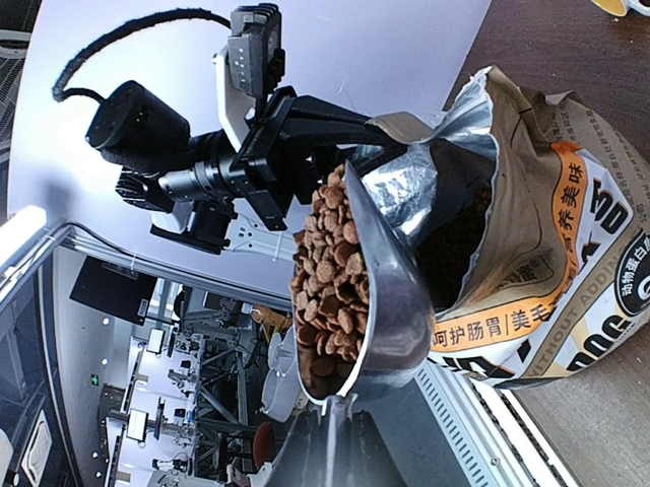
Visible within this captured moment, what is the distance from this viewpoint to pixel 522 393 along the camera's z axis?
1.148 feet

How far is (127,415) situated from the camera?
9.251 feet

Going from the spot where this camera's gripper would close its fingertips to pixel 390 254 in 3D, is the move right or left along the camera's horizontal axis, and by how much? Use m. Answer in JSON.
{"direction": "right", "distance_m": 0.018}

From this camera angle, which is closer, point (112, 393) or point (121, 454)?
point (121, 454)

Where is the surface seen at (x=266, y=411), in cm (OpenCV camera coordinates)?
(-16.7, 44.7, 82.1)

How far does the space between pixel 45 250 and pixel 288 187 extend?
65.6 centimetres

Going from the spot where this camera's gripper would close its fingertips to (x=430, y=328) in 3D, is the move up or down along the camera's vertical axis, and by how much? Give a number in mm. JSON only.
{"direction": "up", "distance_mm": 25}

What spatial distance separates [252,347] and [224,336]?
13.0 centimetres

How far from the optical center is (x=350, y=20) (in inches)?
24.50

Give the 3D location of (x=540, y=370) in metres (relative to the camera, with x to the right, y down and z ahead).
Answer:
(0.134, 0.082, 0.181)

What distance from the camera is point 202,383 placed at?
3.580 metres

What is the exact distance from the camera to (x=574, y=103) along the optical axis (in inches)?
7.96

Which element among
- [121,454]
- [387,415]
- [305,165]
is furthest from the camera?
[121,454]

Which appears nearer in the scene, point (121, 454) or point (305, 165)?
point (305, 165)

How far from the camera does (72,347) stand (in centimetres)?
362.5

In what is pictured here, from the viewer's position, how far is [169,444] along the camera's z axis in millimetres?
2804

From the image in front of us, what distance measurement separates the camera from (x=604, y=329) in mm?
164

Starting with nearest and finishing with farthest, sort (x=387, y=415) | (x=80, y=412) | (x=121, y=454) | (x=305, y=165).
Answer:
(x=305, y=165) < (x=387, y=415) < (x=121, y=454) < (x=80, y=412)

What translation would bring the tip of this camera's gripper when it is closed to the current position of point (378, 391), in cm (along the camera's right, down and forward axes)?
(1.4, -0.6, 1.2)

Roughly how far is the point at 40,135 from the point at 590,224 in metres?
0.917

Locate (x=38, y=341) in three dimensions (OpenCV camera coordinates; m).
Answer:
(-3.417, 1.172, 2.903)

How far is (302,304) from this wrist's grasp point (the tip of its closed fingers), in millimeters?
63

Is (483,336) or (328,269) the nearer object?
(328,269)

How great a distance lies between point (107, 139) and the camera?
191 millimetres

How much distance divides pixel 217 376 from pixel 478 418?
394.4 cm

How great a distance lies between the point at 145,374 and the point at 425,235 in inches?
160.96

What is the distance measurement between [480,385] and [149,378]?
3.913 metres
